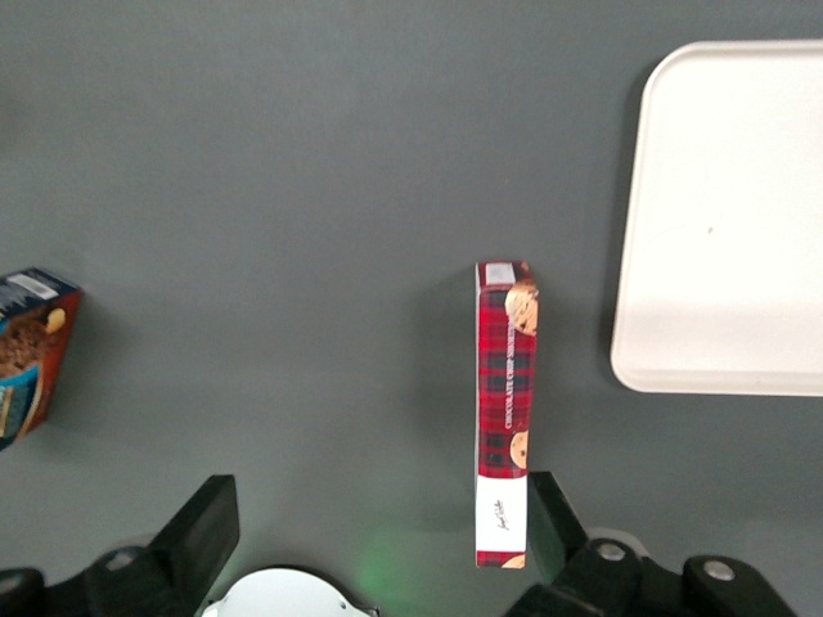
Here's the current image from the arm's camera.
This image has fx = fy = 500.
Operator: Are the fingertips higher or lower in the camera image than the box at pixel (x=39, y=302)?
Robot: Lower
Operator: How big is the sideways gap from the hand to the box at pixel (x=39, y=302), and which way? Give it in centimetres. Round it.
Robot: Left by 29 centimetres
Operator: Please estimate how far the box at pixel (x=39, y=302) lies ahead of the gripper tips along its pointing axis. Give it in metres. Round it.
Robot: About 0.24 metres
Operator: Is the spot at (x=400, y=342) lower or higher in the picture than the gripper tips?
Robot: Higher
